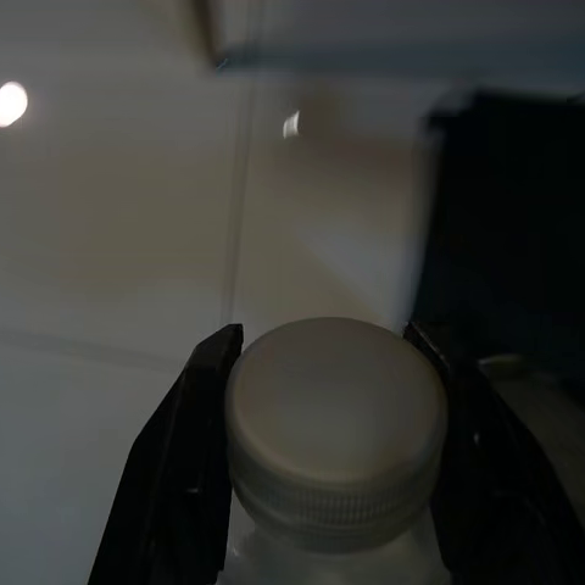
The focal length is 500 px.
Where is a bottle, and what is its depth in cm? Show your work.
Position in the image: (335, 402)
Edge pixels: (228, 451), (440, 451)
Apparent size = 440 - 228 = 212 px
Actual size ≈ 3.2 cm
Distance from the camera = focal length × actual size / apparent size = 500 × 3.2 / 212 = 7.5 cm
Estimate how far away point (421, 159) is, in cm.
57.8
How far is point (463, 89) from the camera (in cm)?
55.5
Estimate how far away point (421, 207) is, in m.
0.588
